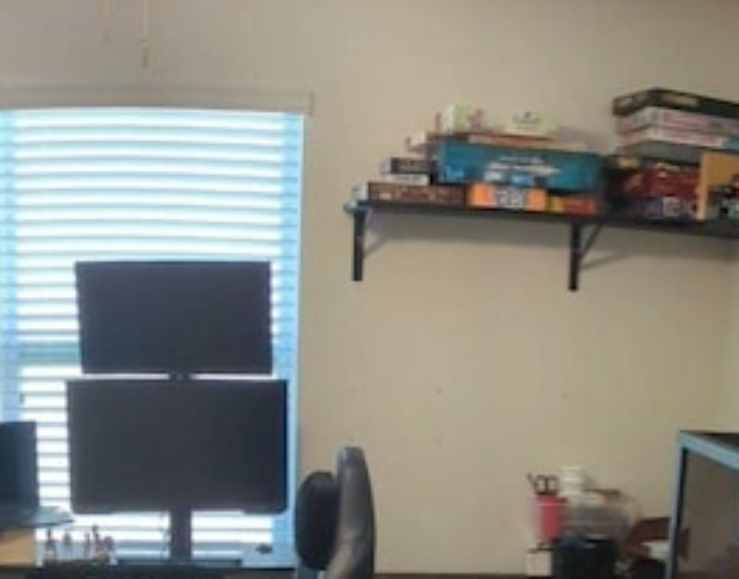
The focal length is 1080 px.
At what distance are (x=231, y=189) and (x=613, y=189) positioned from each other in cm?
108

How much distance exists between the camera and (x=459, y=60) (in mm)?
3273

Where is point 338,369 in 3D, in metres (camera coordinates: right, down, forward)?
(-0.10, 0.24, 3.23)

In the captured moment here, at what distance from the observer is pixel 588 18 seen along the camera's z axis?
3.34 meters

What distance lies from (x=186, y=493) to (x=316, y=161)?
1031 mm

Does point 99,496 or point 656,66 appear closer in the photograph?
point 99,496

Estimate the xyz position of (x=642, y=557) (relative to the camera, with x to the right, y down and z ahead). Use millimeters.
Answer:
(780, 782, 3183)

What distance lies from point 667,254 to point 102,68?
69.4 inches

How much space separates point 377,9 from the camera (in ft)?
10.6

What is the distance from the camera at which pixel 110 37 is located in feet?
10.2

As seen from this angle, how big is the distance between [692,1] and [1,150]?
204 centimetres

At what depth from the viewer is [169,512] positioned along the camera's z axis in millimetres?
2913

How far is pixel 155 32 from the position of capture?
10.2 feet

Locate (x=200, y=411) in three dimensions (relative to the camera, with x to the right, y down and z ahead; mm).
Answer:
(-461, 333, 2899)

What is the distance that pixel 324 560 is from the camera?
2.23 m

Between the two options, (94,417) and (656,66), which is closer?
(94,417)

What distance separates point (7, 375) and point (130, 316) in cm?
53

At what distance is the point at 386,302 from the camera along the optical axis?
3.26 meters

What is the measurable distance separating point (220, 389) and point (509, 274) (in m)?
0.97

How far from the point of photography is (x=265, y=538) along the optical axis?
3.24 m
